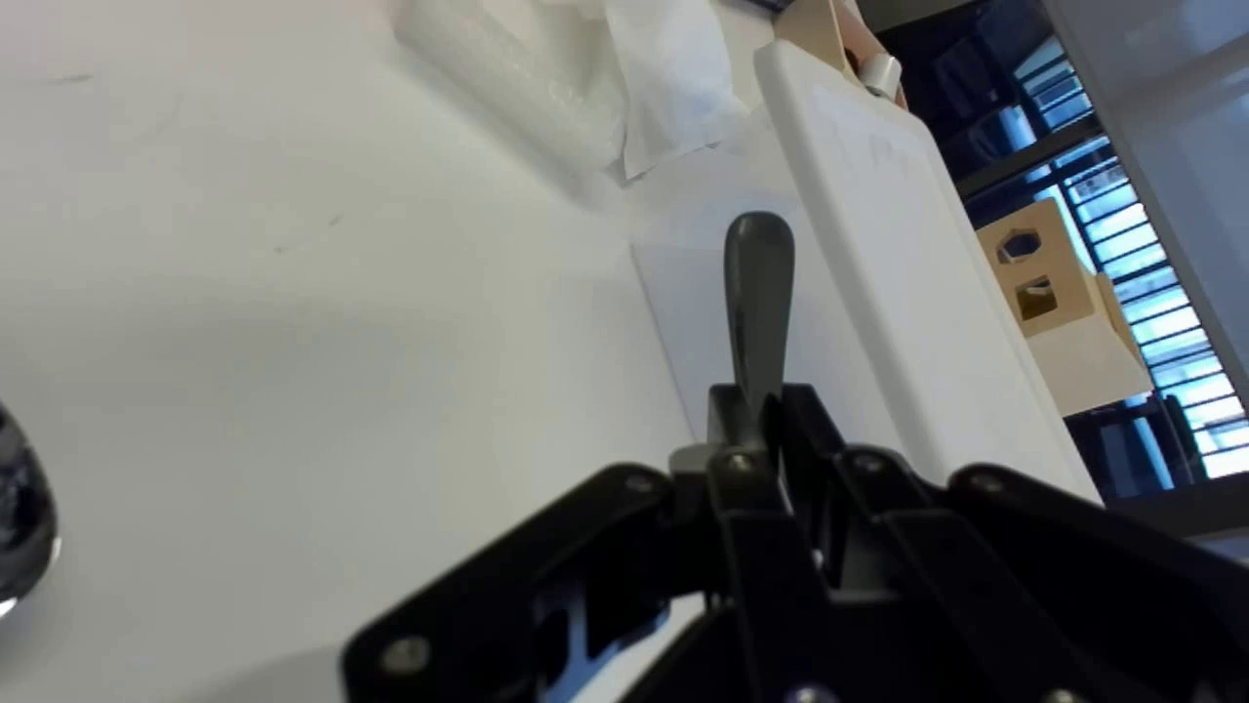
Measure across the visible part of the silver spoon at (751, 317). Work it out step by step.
True size: about 1.5 cm
Opposite edges: (728, 317), (789, 317)
Size in the image = 789 - 728 = 61 px
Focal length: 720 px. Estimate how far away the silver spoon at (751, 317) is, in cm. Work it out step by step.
Distance from the camera = focal length * true size / size in the image = 720 * 1.5 / 61 = 17.7 cm
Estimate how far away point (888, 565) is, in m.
0.103
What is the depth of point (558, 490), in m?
0.294
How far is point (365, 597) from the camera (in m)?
0.221
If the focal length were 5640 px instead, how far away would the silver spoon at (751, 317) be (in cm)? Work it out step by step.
Distance from the camera = focal length * true size / size in the image = 5640 * 1.5 / 61 = 138.7 cm
